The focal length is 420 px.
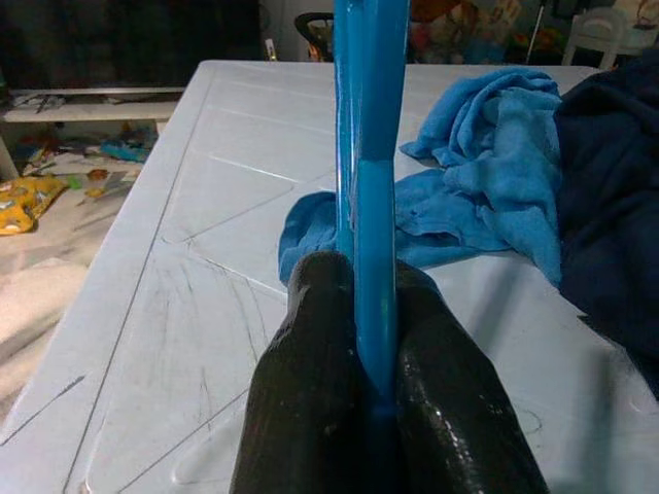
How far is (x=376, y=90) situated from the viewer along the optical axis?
6.7 cm

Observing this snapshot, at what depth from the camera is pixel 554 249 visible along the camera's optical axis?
0.226m

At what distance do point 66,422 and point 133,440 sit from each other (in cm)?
2.8

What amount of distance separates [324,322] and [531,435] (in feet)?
0.418

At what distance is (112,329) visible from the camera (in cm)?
19.2

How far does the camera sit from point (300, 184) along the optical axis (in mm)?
327

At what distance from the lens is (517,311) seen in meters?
0.208

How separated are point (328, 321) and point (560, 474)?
0.414 ft

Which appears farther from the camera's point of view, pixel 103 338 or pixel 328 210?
pixel 328 210

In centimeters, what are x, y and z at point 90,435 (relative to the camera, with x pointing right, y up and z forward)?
(-8.7, -6.8, 14.8)

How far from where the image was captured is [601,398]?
0.167 metres

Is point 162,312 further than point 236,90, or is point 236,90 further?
point 236,90

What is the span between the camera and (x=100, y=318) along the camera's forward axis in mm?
197

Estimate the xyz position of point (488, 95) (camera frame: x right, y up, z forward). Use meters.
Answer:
(0.113, 0.110, 0.301)

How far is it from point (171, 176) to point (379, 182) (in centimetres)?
30.6

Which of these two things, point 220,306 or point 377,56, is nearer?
point 377,56

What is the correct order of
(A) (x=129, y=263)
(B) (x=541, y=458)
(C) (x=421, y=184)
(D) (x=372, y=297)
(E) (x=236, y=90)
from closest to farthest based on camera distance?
1. (D) (x=372, y=297)
2. (B) (x=541, y=458)
3. (A) (x=129, y=263)
4. (C) (x=421, y=184)
5. (E) (x=236, y=90)

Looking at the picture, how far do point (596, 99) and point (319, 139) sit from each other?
24.7 centimetres

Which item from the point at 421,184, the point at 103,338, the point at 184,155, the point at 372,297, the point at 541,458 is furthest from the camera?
the point at 184,155

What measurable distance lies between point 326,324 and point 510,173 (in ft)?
0.695

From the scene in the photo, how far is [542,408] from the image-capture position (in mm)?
162

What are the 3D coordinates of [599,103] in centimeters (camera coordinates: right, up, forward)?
(15.1, 8.1, 23.3)

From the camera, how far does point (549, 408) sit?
0.162 meters
